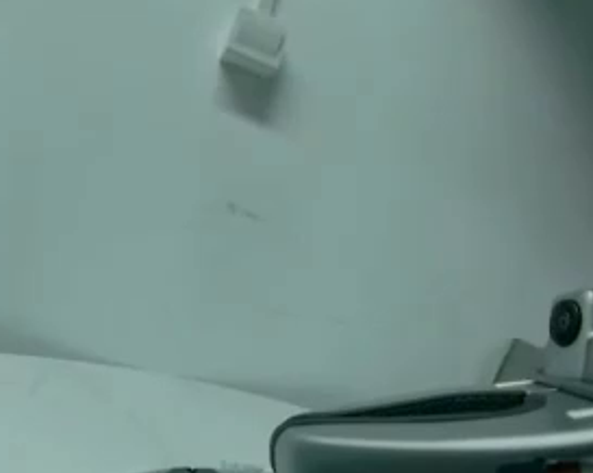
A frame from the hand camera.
- Where in the image can you see the white box?
- (x=248, y=42)
- Estimate the distance between the camera and point (x=74, y=111). Give it in centimetres.
- 41.2 centimetres
